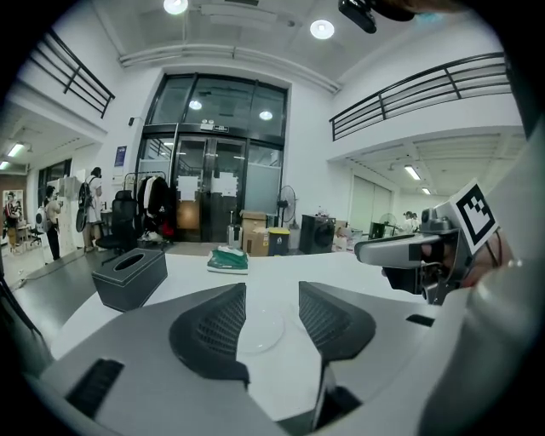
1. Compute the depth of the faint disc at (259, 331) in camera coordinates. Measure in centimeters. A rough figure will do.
It's about 23 centimeters away.
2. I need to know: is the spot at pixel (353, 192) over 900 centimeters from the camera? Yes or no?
No
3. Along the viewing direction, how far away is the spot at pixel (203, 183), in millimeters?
Looks like 2607 millimeters.
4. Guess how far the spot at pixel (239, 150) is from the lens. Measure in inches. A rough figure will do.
About 108 inches.
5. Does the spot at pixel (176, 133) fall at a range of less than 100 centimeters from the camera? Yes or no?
No
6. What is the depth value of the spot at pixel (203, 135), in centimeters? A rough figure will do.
I'd estimate 243 centimeters.
